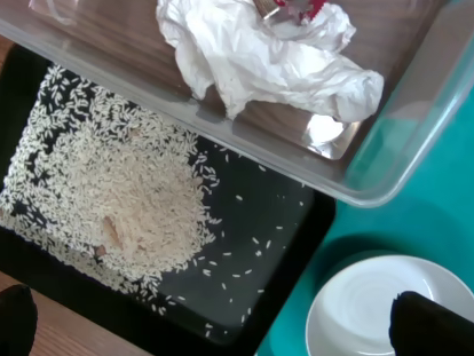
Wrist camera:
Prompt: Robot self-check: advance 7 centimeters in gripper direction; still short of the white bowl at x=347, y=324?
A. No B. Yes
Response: B. Yes

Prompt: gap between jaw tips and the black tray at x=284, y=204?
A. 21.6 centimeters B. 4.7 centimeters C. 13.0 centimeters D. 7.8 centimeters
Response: A. 21.6 centimeters

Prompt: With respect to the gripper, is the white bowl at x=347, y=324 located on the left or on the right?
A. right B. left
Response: A. right

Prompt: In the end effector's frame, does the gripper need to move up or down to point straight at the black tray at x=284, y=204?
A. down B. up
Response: A. down

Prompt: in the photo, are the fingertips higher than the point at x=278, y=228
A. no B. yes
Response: A. no

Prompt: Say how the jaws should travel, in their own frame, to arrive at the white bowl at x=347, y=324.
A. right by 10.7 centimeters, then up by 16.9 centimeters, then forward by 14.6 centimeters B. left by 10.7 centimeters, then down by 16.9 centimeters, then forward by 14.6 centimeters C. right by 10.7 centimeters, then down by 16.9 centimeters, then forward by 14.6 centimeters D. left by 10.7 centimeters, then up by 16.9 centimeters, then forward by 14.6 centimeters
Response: C. right by 10.7 centimeters, then down by 16.9 centimeters, then forward by 14.6 centimeters

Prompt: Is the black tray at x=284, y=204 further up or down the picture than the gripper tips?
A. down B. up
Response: B. up

